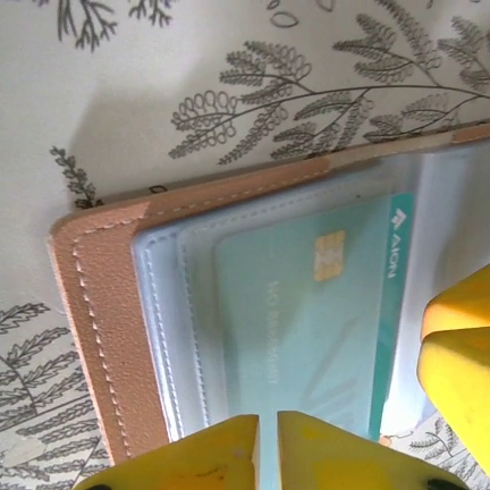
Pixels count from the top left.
You're looking through the wrist camera. How would you move to aim straight at the blue-teal credit card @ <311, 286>?
Answer:
right: 9 mm / up: 25 mm
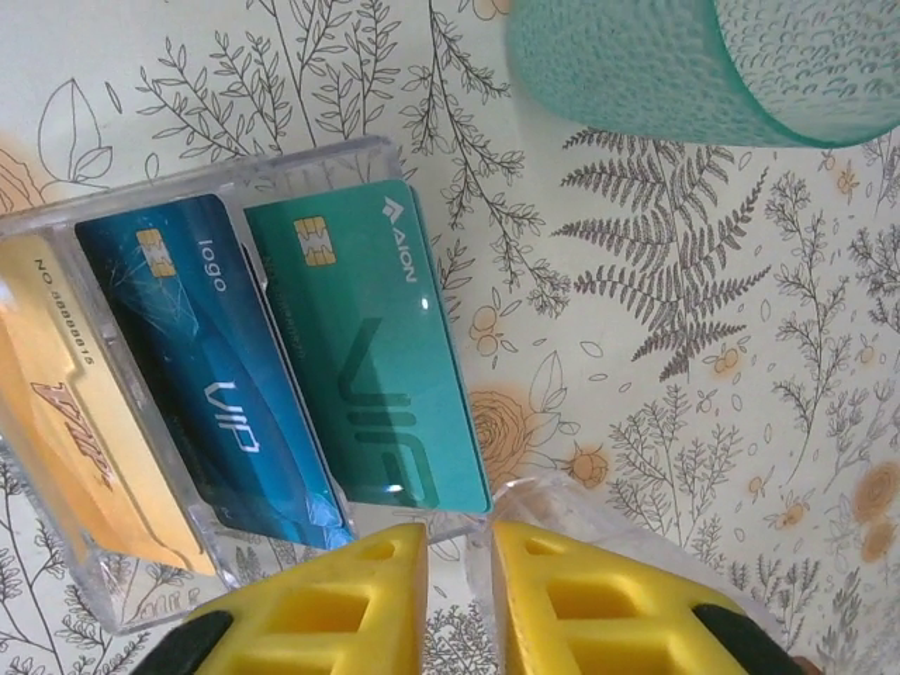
You're looking through the wrist camera. How would you move to aim straight at the blue-teal credit card @ <170, 263>?
Answer:
left: 64 mm / up: 35 mm
